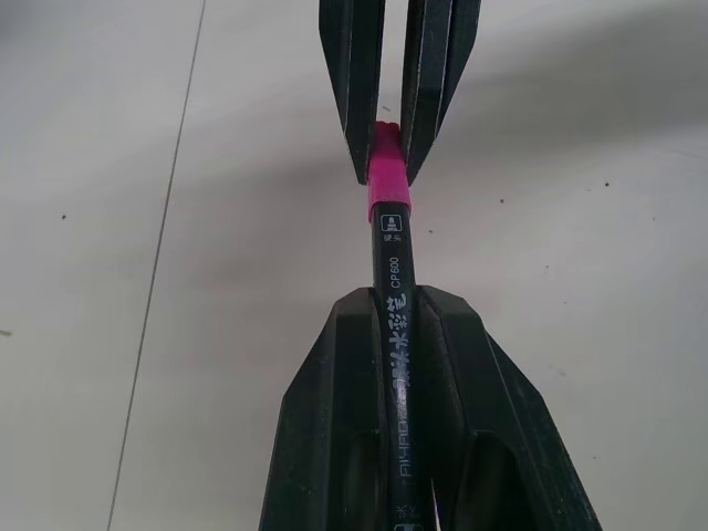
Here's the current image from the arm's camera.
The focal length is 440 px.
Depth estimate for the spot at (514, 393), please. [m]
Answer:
0.064 m
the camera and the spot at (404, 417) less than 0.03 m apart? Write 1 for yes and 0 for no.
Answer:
0
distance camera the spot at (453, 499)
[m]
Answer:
0.063 m
